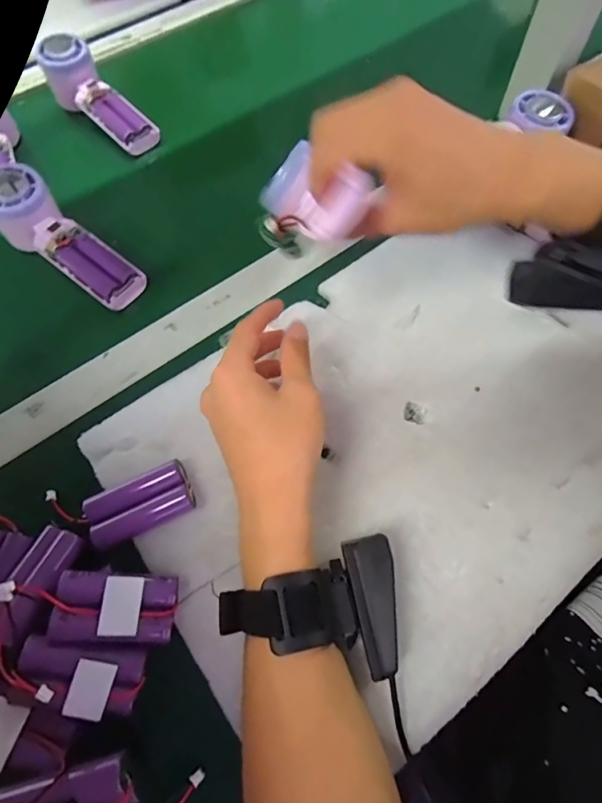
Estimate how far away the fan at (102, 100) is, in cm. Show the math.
Edges: (43, 38), (142, 154)
Real span ≈ 17.1 cm
Span in the image = √((142 - 43)² + (154 - 38)²) = 153 px
Focal length ≈ 440 px
Depth = focal length · real span / span in the image = 440 · 17.1 / 153 = 49.2 cm
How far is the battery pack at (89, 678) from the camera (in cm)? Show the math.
Edges: (16, 668), (141, 682)
Real span ≈ 7.0 cm
Span in the image = √((141 - 16)² + (682 - 668)²) = 126 px
Depth = focal length · real span / span in the image = 440 · 7.0 / 126 = 24.4 cm
